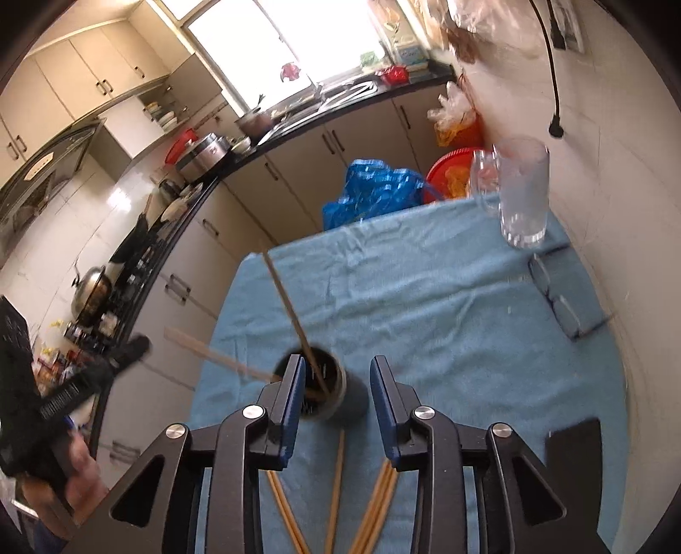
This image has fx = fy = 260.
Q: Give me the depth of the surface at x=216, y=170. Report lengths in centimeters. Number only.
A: 136.4
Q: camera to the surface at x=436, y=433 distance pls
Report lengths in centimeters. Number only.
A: 6.9
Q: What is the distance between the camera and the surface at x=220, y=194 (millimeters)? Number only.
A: 1376
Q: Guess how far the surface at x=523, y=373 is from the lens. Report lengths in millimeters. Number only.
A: 235
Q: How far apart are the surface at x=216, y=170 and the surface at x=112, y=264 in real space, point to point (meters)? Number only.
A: 0.850
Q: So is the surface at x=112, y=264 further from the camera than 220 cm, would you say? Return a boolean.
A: false
